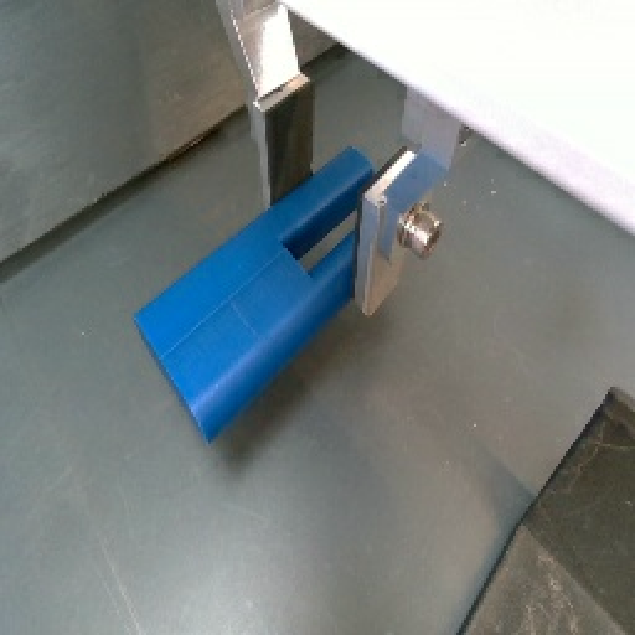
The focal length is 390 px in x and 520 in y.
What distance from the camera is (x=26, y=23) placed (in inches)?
6.97

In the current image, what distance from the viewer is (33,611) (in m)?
0.12

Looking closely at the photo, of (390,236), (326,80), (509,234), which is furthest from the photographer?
(326,80)

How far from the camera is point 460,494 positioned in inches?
5.16

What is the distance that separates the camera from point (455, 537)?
0.409ft

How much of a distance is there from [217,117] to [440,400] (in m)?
0.17

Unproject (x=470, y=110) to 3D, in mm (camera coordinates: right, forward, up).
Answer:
(27, 65, 26)

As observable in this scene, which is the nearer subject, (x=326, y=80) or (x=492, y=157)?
(x=492, y=157)

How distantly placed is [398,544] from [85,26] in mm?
223

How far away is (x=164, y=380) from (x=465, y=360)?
120mm

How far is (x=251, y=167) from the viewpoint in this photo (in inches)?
8.45

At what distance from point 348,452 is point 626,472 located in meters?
0.08

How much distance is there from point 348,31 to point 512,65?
0.109ft

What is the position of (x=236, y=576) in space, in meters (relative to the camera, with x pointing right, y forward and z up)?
(-0.023, 0.122, -0.062)

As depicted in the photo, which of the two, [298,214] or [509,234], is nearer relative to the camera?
[298,214]

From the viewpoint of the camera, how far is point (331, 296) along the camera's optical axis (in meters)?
0.13

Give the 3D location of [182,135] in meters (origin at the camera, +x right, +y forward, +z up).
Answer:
(-0.070, 0.212, 0.075)

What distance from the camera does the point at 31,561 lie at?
4.94 inches

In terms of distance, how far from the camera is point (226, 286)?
0.13 meters

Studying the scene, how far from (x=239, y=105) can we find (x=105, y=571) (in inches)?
7.41

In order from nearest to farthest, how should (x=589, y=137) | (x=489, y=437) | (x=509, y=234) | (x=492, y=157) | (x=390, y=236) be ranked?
(x=589, y=137) < (x=390, y=236) < (x=489, y=437) < (x=509, y=234) < (x=492, y=157)

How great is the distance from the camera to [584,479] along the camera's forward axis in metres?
0.11

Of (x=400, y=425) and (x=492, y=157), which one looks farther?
(x=492, y=157)
